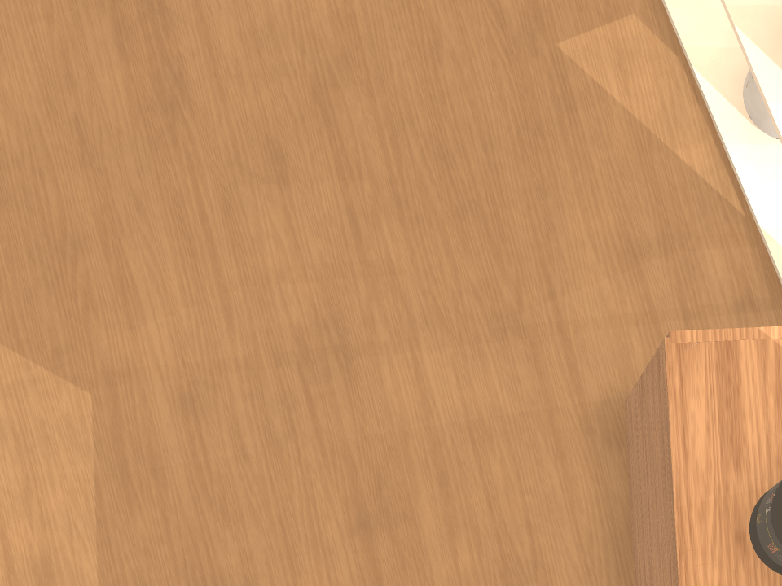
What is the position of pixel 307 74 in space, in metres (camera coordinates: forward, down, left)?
(2.426, -0.162, 0.062)

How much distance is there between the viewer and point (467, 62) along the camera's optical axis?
2428 millimetres

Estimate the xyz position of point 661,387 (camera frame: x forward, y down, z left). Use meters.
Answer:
(2.088, 0.060, -0.172)

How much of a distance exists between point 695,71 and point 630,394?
254mm

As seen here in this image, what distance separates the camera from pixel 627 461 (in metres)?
2.384

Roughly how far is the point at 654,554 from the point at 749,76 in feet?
1.251

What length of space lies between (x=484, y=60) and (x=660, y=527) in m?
0.445

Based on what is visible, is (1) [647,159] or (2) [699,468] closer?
(2) [699,468]

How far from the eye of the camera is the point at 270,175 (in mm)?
2415

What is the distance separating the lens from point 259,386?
2391 millimetres

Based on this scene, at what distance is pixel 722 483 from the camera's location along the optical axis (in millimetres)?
2040

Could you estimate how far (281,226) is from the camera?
94.84 inches

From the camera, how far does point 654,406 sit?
214.7cm

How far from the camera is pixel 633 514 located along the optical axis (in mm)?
2358

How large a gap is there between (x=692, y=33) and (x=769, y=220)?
15.0cm

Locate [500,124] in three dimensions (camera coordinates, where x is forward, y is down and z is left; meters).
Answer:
(2.421, -0.124, -0.081)

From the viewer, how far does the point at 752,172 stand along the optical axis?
240.5cm

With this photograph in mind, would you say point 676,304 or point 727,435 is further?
point 676,304

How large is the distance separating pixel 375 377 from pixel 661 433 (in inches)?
13.42

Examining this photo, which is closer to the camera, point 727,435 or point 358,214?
point 727,435

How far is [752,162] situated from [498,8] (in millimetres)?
220
